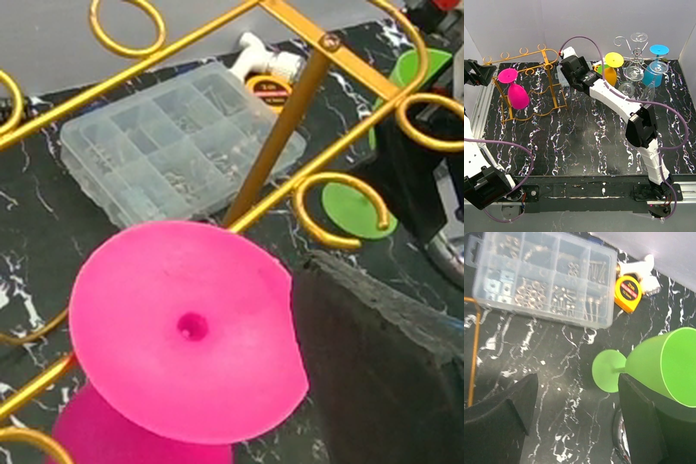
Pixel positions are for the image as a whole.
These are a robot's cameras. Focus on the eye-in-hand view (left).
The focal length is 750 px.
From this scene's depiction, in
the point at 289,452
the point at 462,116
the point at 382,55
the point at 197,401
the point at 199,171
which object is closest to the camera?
the point at 197,401

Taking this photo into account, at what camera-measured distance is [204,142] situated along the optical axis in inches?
27.85

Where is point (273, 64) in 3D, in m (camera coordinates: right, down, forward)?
(0.043, -0.183, 0.827)

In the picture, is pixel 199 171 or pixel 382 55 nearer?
pixel 199 171

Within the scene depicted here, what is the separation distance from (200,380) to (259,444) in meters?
0.385

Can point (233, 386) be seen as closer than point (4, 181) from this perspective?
Yes

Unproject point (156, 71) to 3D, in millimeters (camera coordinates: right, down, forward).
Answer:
(-82, -174, 800)

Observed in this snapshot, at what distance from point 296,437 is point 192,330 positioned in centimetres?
38.8

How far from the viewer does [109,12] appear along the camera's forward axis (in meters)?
0.699

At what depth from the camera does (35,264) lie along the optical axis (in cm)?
61.3

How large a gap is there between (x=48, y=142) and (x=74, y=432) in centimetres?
45.7

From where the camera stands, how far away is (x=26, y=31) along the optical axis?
2.153 ft

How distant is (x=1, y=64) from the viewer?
67.0cm

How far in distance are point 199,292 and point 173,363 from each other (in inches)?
1.02

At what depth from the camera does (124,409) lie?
207mm

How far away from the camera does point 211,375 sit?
222mm

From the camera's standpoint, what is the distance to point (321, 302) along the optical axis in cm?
13.9
